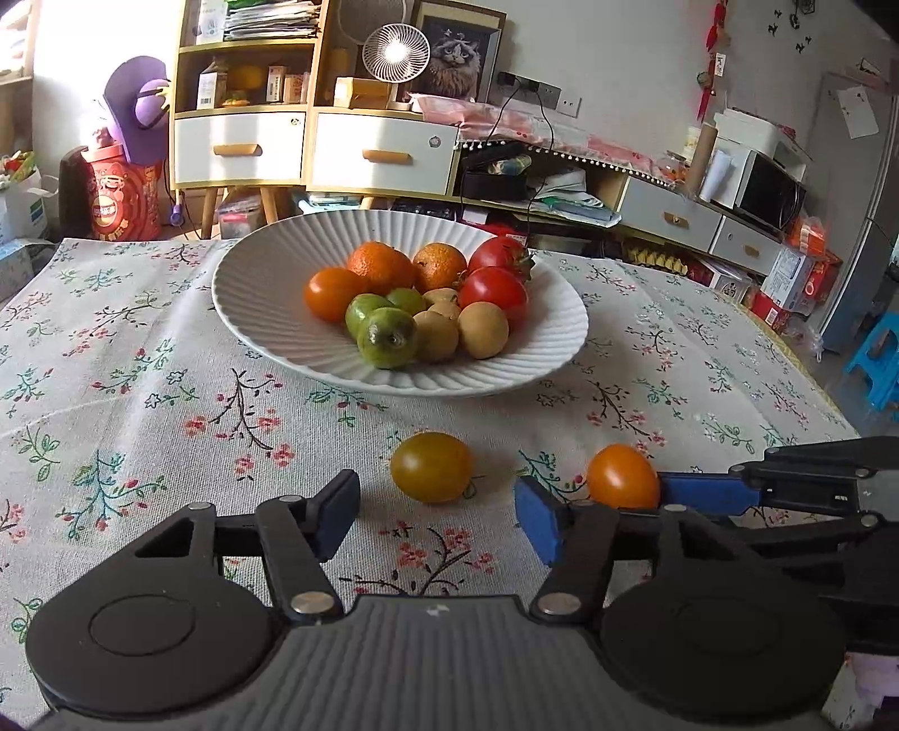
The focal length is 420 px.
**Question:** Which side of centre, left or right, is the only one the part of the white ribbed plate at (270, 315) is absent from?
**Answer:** Right.

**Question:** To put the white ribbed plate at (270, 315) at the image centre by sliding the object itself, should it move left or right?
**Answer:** Right.

